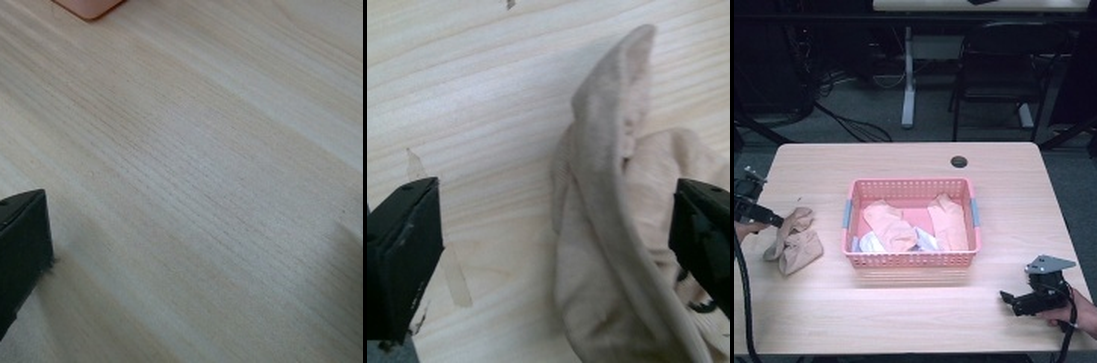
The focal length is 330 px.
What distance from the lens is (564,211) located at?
169 millimetres

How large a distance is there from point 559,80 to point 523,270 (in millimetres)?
105

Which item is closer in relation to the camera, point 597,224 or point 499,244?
point 597,224

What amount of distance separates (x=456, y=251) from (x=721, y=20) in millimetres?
196

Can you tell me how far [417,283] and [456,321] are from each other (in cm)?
10.4

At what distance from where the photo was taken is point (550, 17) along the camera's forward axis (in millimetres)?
184

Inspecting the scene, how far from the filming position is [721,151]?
18.5 cm

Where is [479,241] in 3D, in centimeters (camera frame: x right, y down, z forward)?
(-3.7, 3.2, 17.4)

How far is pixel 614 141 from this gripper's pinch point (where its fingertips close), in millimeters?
45

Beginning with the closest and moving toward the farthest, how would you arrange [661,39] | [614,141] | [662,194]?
[614,141], [662,194], [661,39]

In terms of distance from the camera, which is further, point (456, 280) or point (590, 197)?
point (456, 280)

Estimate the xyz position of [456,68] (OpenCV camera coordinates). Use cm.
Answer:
(-5.1, -6.3, 17.9)

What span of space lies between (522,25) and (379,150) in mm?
105

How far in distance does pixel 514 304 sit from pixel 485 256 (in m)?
0.030

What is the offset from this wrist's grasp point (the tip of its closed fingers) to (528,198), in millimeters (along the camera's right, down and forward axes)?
(-14, 2, 63)

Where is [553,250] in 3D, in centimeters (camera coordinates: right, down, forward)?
(0.3, 3.7, 17.6)

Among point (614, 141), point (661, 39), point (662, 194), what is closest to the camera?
point (614, 141)

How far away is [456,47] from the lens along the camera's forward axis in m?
0.180

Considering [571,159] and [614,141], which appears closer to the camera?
[614,141]

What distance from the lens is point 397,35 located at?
178mm

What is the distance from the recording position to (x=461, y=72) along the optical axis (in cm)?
17.9

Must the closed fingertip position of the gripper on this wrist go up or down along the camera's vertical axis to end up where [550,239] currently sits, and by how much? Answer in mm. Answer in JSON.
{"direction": "down", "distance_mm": 24}

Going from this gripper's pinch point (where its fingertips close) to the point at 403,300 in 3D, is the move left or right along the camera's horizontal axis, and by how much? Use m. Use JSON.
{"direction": "left", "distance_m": 0.035}

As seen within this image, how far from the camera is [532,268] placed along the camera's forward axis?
6.89 inches

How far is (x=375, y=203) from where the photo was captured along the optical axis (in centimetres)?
17.3

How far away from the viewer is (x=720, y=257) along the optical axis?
7.9 centimetres

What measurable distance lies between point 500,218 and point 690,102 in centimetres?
12.2
